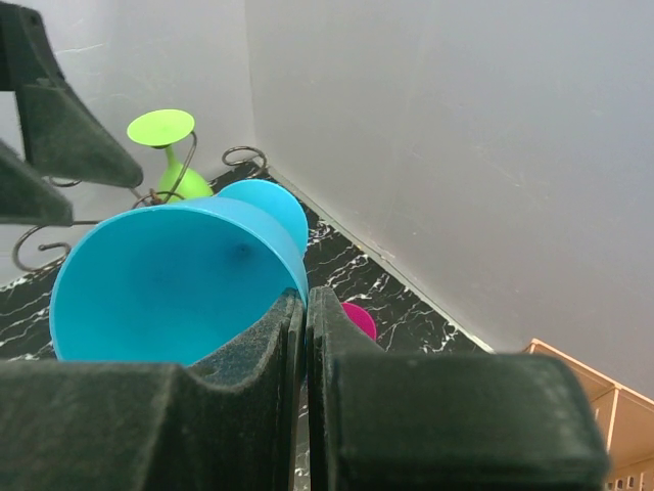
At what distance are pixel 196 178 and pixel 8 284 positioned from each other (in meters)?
0.46

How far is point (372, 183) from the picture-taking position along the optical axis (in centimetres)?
74.3

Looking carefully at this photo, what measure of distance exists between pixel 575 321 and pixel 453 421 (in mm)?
648

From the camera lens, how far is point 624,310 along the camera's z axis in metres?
0.51

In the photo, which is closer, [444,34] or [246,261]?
[246,261]

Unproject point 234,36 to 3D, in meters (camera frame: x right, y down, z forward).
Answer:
(-0.178, -0.406, 0.761)

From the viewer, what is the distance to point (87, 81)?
0.63 m

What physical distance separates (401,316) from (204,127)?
55.6 cm

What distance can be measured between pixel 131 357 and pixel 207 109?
2.515 ft

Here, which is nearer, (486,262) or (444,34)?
(444,34)

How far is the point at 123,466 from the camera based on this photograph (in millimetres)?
29

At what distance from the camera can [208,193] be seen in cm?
54.3

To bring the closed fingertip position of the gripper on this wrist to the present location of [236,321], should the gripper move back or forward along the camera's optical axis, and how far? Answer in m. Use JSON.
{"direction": "forward", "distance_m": 0.034}

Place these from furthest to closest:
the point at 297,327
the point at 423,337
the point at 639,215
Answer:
the point at 423,337, the point at 639,215, the point at 297,327

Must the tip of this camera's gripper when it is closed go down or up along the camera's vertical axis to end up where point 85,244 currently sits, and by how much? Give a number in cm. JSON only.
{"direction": "up", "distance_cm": 1.8}

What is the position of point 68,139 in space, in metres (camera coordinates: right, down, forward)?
(-0.166, -0.070, 0.255)

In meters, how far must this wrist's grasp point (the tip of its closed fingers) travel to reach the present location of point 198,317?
0.06

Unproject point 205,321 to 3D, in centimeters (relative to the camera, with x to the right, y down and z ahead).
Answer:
(-5.4, 3.2, 17.9)

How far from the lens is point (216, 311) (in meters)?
0.18

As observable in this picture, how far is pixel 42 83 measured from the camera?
243mm

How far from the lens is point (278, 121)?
859mm

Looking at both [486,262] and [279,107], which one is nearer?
[486,262]

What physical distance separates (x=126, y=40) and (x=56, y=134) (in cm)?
48.4

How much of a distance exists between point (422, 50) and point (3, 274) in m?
0.79

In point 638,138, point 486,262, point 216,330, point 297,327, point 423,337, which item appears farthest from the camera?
point 423,337

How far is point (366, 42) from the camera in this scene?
1.973ft

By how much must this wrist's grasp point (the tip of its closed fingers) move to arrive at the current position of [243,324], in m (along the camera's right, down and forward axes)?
(-0.030, 0.018, 0.034)
